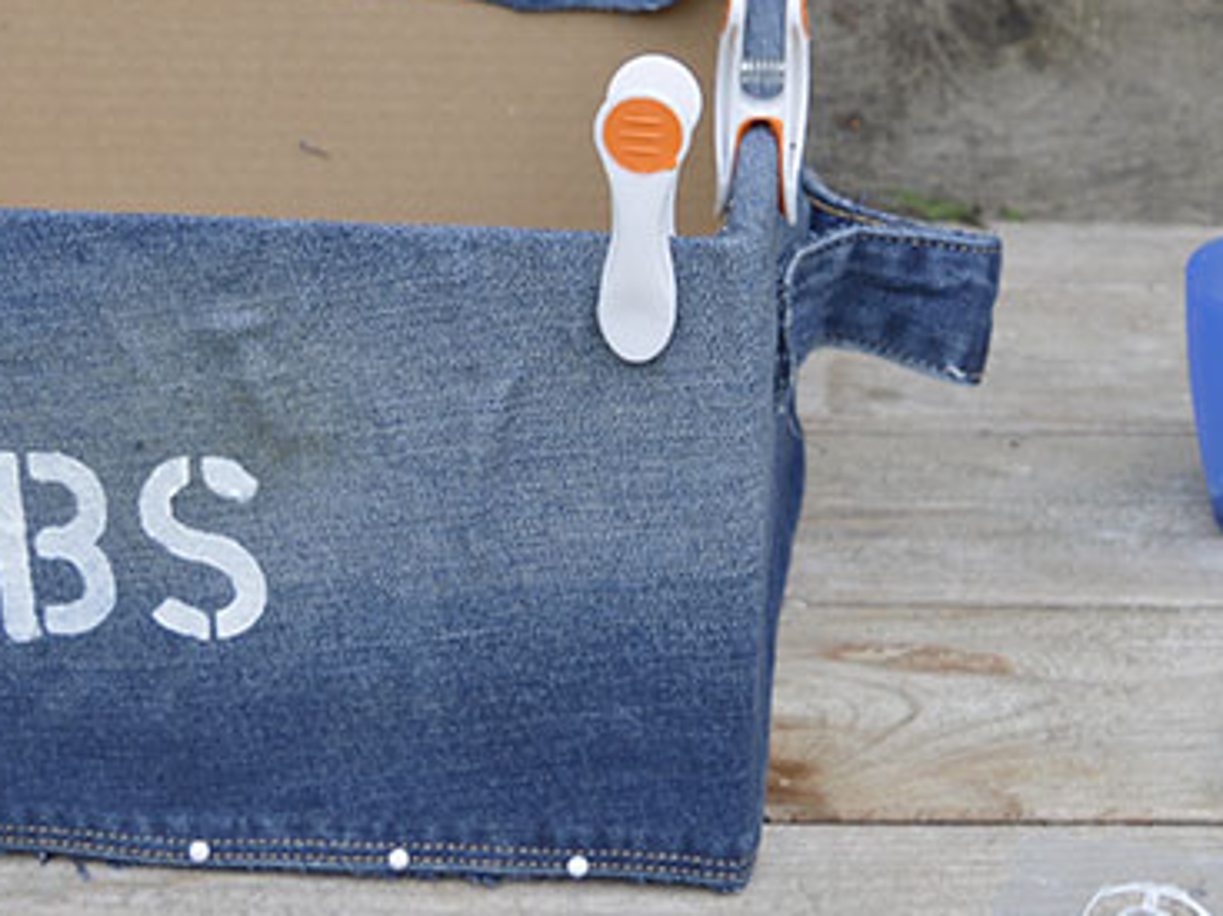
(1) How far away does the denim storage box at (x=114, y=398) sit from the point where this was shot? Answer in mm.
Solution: 1049
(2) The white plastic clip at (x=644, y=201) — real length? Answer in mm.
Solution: 73
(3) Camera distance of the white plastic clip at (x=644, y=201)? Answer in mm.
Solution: 1010
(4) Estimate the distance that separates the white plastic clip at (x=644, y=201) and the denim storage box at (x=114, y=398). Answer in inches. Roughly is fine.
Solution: 6
